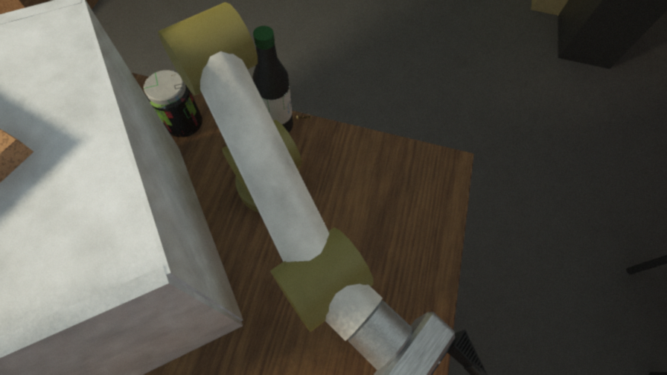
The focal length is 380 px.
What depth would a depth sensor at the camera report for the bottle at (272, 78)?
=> I'd estimate 616 mm.
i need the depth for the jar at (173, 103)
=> Maybe 659 mm.
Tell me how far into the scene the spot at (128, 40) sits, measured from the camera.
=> Depth: 1954 mm.
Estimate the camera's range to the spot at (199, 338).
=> 538 mm from the camera.
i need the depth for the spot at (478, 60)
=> 1981 mm, roughly.
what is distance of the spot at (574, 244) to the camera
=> 1570 mm from the camera.
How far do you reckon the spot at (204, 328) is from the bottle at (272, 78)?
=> I get 383 mm.
